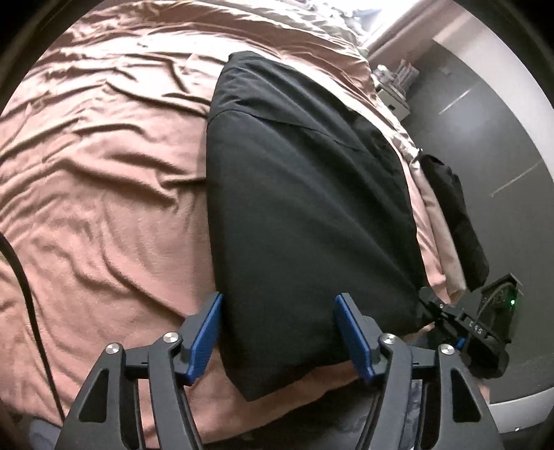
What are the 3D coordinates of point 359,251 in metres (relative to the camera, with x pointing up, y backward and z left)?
(-0.010, -0.163, -0.066)

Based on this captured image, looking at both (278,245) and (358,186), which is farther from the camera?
(358,186)

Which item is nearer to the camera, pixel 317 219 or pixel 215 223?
pixel 215 223

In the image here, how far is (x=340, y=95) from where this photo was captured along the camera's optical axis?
0.456 meters

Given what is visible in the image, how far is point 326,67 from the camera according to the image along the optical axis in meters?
0.514

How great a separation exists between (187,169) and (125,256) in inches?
3.94

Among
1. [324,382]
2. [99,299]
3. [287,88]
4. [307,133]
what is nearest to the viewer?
[99,299]

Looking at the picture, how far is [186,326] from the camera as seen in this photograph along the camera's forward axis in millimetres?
83

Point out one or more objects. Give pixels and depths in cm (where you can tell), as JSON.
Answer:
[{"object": "green light", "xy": [513, 302]}, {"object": "beige cloth", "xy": [436, 222], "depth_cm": 38.8}, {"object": "small white nightstand", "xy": [390, 96], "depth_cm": 109.9}, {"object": "large black garment", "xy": [305, 194], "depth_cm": 15.6}, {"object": "pink-brown bedsheet", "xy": [104, 173], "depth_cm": 14.1}]

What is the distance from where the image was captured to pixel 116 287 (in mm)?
122

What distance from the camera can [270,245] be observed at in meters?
0.131

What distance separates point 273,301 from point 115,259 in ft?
0.407

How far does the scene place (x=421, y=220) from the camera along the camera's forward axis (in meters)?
0.371

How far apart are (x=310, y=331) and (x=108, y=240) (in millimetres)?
164

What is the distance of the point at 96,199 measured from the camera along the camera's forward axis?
134 millimetres

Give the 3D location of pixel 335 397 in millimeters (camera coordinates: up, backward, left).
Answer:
(-148, -155, -54)

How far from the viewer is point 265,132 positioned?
0.541 feet

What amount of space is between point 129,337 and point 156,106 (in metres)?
0.256
